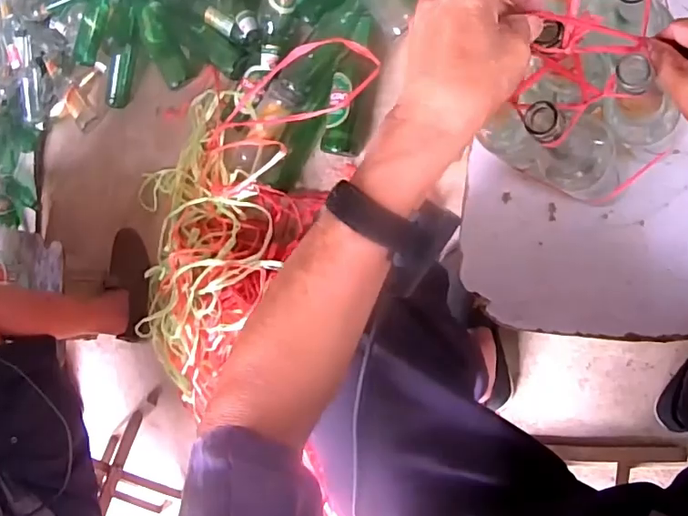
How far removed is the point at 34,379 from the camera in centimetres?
87.3

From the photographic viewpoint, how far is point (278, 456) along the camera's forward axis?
32.1cm

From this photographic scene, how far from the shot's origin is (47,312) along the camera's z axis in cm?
101.7

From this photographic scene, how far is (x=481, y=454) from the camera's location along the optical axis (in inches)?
17.30

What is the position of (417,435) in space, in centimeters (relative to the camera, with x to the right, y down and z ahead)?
(5.5, 14.4, 43.6)

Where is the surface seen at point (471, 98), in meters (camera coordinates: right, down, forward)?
(0.070, -0.087, 0.295)

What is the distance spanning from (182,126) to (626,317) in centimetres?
99.9

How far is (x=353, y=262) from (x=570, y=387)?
0.610m

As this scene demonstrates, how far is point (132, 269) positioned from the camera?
1.206 m

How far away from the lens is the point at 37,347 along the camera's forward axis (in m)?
0.940

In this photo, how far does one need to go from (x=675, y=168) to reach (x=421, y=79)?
0.380m

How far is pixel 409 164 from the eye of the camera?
0.303 m

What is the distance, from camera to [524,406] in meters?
0.817

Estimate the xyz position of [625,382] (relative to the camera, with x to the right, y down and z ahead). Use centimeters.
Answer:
(41.0, 19.9, 74.9)

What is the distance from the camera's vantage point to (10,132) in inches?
59.82
